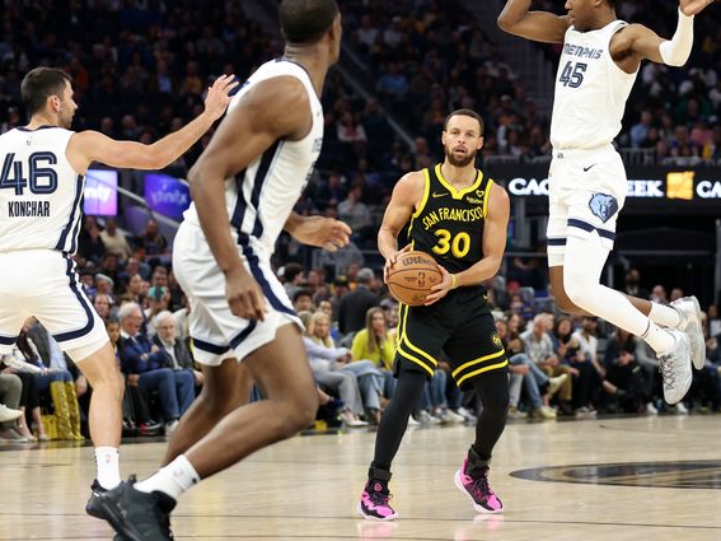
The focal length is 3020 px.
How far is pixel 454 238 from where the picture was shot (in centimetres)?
1474

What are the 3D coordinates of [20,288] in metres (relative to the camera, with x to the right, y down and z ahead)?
(-1.52, 0.08, 13.48)

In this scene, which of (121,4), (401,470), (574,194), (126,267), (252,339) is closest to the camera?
(252,339)

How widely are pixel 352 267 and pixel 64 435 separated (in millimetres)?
12445

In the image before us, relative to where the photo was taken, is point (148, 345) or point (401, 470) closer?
point (401, 470)

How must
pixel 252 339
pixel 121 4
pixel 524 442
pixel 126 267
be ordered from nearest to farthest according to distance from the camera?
pixel 252 339
pixel 524 442
pixel 126 267
pixel 121 4

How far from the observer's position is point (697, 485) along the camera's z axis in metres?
16.7

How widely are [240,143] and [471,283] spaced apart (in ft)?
14.4

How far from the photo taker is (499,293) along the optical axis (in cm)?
4016

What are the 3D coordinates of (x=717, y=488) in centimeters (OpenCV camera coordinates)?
(194, 118, 1639)

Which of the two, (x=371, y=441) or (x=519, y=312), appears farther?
(x=519, y=312)

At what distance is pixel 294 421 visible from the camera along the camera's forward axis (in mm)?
10201

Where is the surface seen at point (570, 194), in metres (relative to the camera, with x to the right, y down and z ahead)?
(1.10, -0.40, 15.77)

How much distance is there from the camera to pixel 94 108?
47.1 m

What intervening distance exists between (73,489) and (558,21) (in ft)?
12.4

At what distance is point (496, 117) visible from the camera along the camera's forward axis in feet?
178

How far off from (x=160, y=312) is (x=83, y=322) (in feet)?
53.2

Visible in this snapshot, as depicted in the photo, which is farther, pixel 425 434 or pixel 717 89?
pixel 717 89

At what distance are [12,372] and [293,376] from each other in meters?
16.0

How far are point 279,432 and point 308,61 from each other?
4.71 ft

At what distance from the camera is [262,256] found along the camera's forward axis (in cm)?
1052

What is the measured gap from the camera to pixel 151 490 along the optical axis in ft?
33.2

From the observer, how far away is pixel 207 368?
36.3 feet
